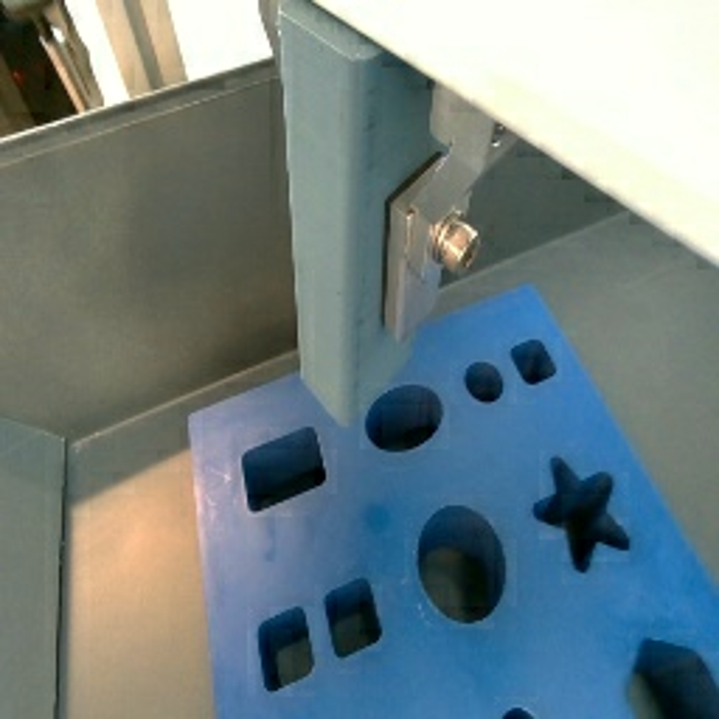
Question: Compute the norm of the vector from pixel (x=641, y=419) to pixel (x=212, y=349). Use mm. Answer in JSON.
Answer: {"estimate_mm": 301}

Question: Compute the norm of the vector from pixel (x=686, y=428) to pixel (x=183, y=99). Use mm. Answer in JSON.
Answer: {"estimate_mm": 355}

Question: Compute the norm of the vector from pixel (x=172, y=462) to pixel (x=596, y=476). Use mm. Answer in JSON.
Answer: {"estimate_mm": 261}

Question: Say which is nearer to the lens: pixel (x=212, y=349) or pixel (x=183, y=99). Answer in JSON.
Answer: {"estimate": "pixel (x=183, y=99)"}

